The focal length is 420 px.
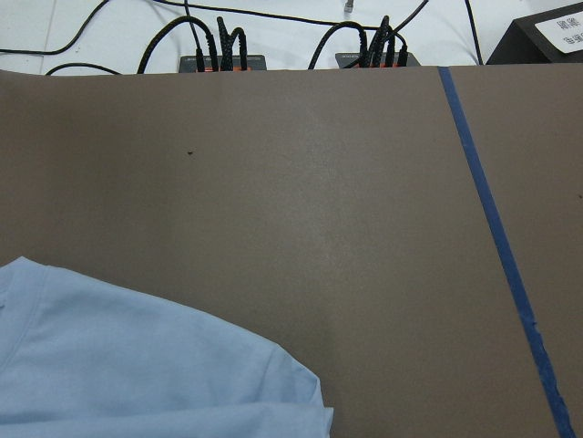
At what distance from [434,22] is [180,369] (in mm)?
526

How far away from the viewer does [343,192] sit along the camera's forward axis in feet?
1.004

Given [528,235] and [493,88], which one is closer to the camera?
[528,235]

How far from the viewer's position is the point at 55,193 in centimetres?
28.6

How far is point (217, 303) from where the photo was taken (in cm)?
26.3

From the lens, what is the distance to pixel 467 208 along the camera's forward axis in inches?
12.11

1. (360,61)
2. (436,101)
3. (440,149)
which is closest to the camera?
(440,149)

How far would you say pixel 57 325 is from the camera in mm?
249

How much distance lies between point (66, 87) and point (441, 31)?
45.1cm

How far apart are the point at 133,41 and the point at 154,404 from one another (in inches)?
16.81

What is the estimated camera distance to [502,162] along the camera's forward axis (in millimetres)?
329

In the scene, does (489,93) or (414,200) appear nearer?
(414,200)

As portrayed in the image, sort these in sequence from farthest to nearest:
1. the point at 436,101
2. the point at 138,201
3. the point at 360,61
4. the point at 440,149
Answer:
1. the point at 360,61
2. the point at 436,101
3. the point at 440,149
4. the point at 138,201

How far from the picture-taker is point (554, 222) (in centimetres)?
30.8

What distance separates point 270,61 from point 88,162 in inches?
10.73

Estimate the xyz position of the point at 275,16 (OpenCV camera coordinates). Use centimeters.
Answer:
(-2.2, -25.4, 53.4)

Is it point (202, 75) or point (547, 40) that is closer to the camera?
point (202, 75)

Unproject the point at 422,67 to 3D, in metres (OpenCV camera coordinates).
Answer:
(0.113, -0.130, 0.368)

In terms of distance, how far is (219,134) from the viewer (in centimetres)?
32.0

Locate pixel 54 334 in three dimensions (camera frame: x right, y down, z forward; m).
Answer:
(-0.140, 0.068, 0.247)

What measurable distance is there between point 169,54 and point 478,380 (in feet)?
1.492

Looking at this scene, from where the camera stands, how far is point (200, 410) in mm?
235
